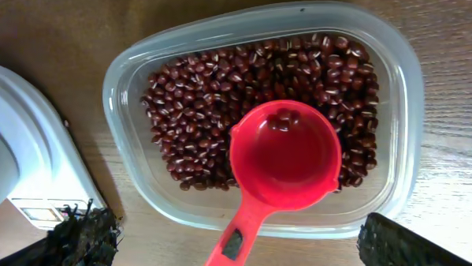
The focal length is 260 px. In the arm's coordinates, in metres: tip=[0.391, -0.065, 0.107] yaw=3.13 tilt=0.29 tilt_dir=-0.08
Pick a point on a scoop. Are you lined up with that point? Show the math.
Scoop: at (285, 162)
Going straight down, the gripper lands at: (272, 149)
Error right in the image: about 0.008 m
Error up in the image: about -0.007 m
Image right, in the arm's axes = (cos(yaw), sin(yaw)) = (cos(3.13), sin(3.13)) = (-1.000, 0.012)
Image up, in the arm's axes = (-sin(yaw), cos(yaw)) = (-0.012, -1.000)
Move = error right * image right + error up * image up = 0.008 * (-1.000, 0.012) + (-0.007) * (-0.012, -1.000) = (-0.008, 0.007) m
Goal = tip + move = (0.391, -0.065) + (-0.008, 0.007) = (0.383, -0.058) m
Length of the move = sqrt((-0.008)^2 + 0.007^2) = 0.011 m
Lined up (within 0.02 m)? 0.011 < 0.02, so yes
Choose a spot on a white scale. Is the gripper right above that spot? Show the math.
White scale: at (42, 178)
Going straight down, the gripper lands at: (272, 149)
Error right in the image: about -0.253 m
Error up in the image: about -0.090 m
Image right, in the arm's axes = (cos(yaw), sin(yaw)) = (cos(3.13), sin(3.13)) = (-1.000, 0.012)
Image up, in the arm's axes = (-sin(yaw), cos(yaw)) = (-0.012, -1.000)
Move = error right * image right + error up * image up = -0.253 * (-1.000, 0.012) + (-0.090) * (-0.012, -1.000) = (0.254, 0.087) m
Goal = tip + move = (0.391, -0.065) + (0.254, 0.087) = (0.645, 0.022) m
Length of the move = sqrt(0.254^2 + 0.087^2) = 0.268 m
Lined up (within 0.02 m)? 0.268 >= 0.02, so no
